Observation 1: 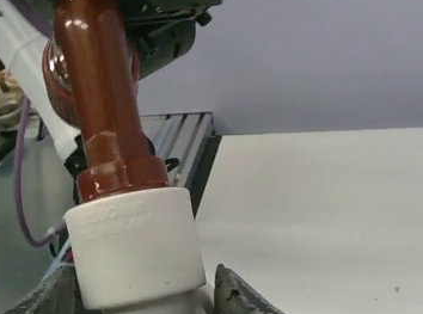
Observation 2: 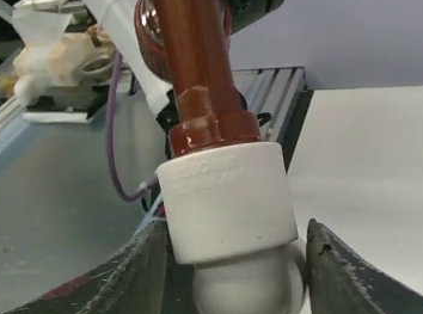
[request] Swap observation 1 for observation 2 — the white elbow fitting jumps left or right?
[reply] right
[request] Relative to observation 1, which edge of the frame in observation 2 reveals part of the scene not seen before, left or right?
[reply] left
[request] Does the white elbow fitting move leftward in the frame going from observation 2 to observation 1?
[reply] yes
